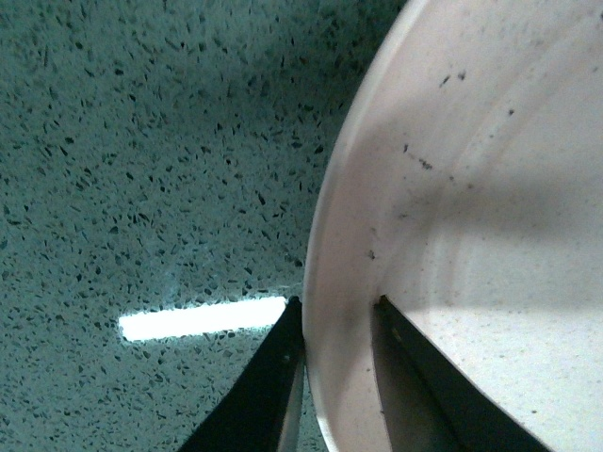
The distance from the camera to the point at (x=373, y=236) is 9.2 cm.
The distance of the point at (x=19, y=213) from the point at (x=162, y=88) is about 6.2 cm.
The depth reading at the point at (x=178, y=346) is 12.3 cm.
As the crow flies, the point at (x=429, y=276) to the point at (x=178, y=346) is 8.2 cm.
